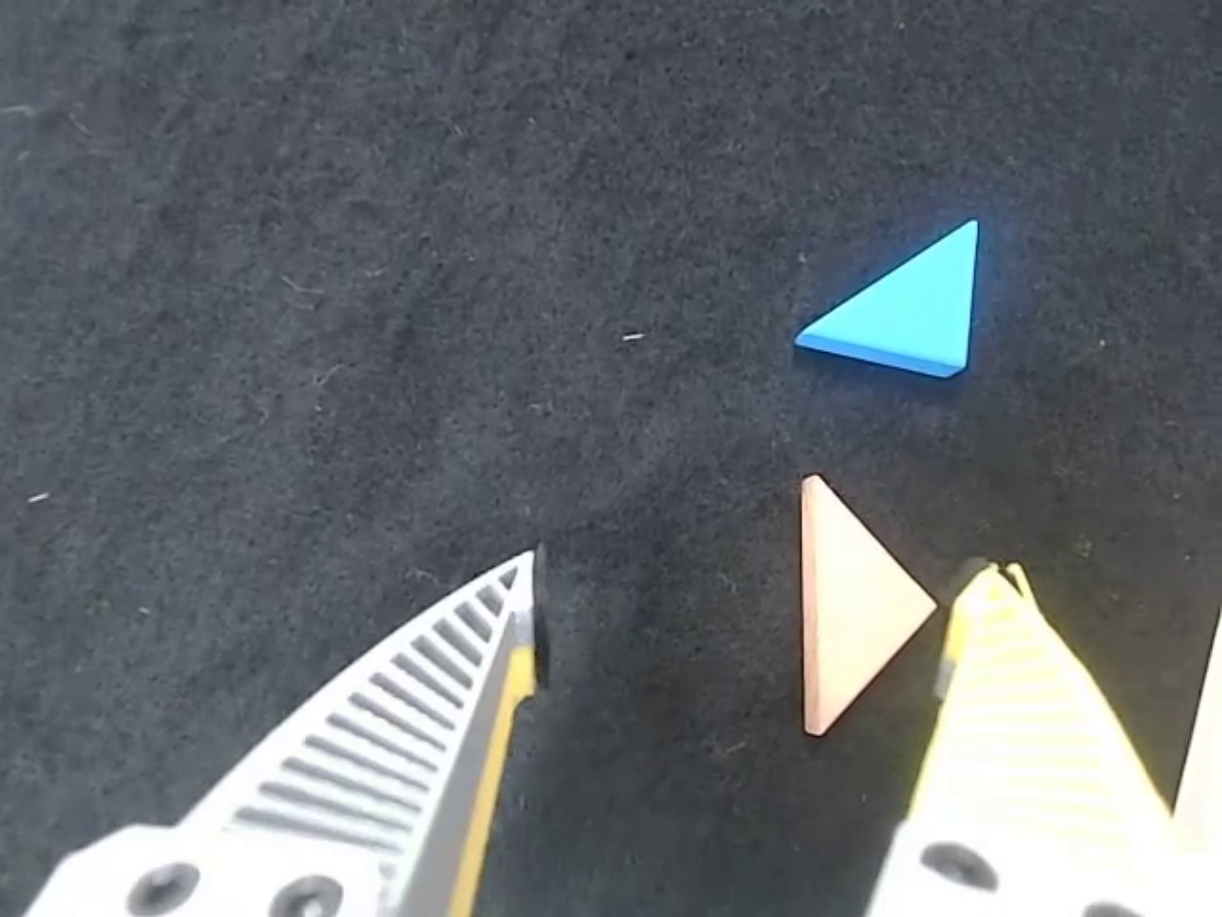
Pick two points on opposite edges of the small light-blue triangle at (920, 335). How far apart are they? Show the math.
True size ≈ 2.4 cm
Opposite edges: (882, 277), (947, 376)
Size in the image = √((947 - 882)² + (376 - 277)²) = 118 px
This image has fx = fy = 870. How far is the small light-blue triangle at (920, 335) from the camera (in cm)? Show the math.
Distance = focal length · true size / size in the image = 870 · 2.4 / 118 = 17.7 cm
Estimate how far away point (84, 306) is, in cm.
16.3
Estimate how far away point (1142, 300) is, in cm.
19.1
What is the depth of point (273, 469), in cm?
16.2
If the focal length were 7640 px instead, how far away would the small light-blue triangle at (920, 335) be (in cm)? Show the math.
Distance = focal length · true size / size in the image = 7640 · 2.4 / 118 = 155.4 cm
